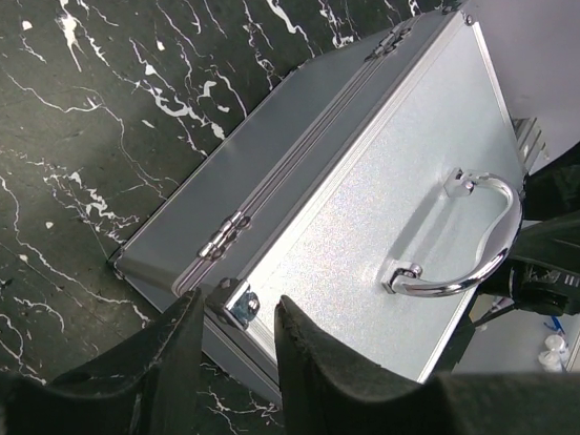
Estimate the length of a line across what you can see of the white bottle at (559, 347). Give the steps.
Physical size ≈ 5.7 cm
Edges: (549, 336), (568, 357)
Size in the image = sqrt((568 - 549)^2 + (357 - 336)^2) = 28 px
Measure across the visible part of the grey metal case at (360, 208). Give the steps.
Physical size ≈ 21.9 cm
Edges: (257, 109), (463, 307)
Size in the image = sqrt((463 - 257)^2 + (307 - 109)^2) = 286 px
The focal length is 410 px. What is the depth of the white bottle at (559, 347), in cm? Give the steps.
Distance = focal length * physical size / size in the image = 410 * 5.7 / 28 = 83.5 cm
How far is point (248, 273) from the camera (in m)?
0.176
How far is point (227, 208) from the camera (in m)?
0.227
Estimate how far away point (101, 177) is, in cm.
29.2
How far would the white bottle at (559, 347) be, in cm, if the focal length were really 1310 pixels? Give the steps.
Distance = focal length * physical size / size in the image = 1310 * 5.7 / 28 = 266.7 cm
